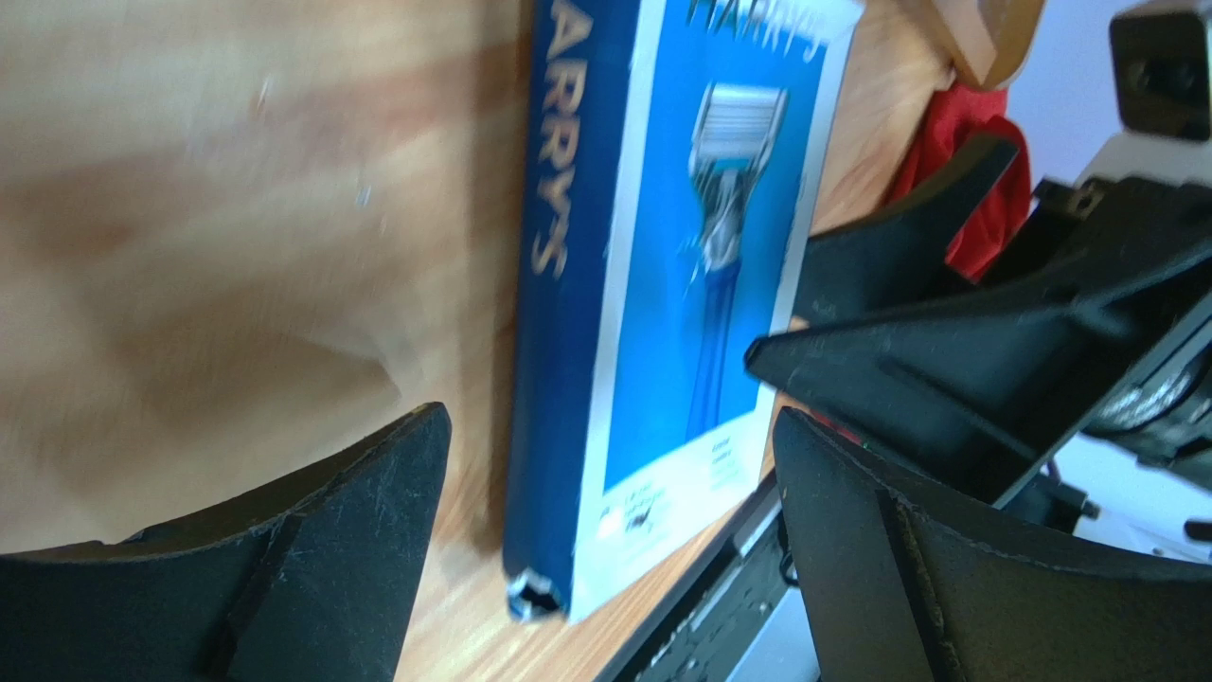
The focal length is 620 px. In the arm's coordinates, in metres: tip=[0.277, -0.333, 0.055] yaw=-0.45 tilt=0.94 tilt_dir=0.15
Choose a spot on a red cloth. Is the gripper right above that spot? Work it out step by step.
Red cloth: at (966, 112)
Going straight down, the gripper lands at: (532, 388)
Offset right in the image ≈ 0.390 m
Offset up in the image ≈ 0.063 m
Image right, in the arm's axes = (cos(yaw), sin(yaw)) = (cos(-0.45), sin(-0.45)) = (0.900, -0.435)
Image up, in the arm's axes = (-sin(yaw), cos(yaw)) = (0.435, 0.900)
Move = offset right × image right + offset up × image up = 0.390 × (0.900, -0.435) + 0.063 × (0.435, 0.900) = (0.378, -0.113) m
New position = tip + move = (0.277, -0.333) + (0.378, -0.113) = (0.655, -0.446) m
Length of the move = √(0.378² + (-0.113)²) = 0.395 m
Lined up (within 0.02 m)? 0.395 ≥ 0.02, so no
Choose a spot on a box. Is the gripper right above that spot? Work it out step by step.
Box: at (684, 86)
Going straight down, the gripper lands at: (532, 388)
Offset right in the image ≈ 0.038 m
Offset up in the image ≈ 0.076 m
Image right, in the arm's axes = (cos(yaw), sin(yaw)) = (cos(-0.45), sin(-0.45)) = (0.900, -0.435)
Image up, in the arm's axes = (-sin(yaw), cos(yaw)) = (0.435, 0.900)
Move = offset right × image right + offset up × image up = 0.038 × (0.900, -0.435) + 0.076 × (0.435, 0.900) = (0.067, 0.052) m
New position = tip + move = (0.277, -0.333) + (0.067, 0.052) = (0.344, -0.281) m
Length of the move = √(0.067² + 0.052²) = 0.085 m
Lined up (within 0.02 m)? 0.085 ≥ 0.02, so no
